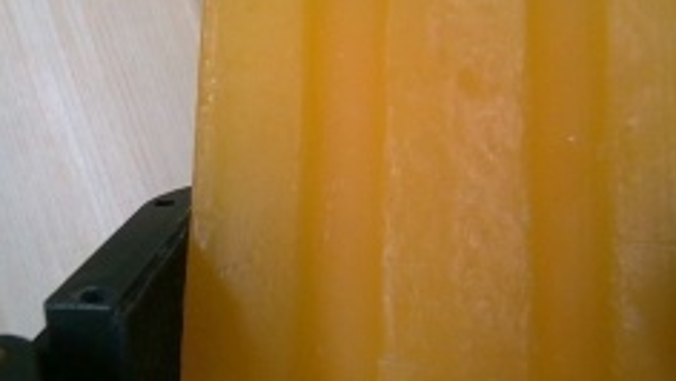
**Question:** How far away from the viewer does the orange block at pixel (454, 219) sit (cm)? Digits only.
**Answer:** 7.4

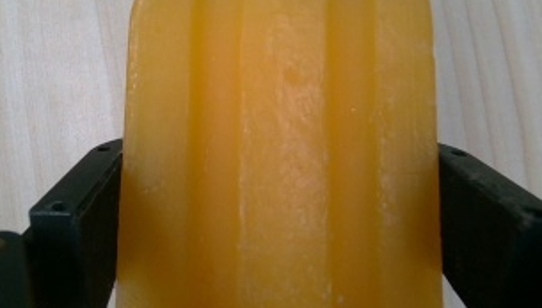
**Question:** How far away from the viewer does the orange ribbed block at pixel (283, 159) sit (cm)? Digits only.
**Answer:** 7.8

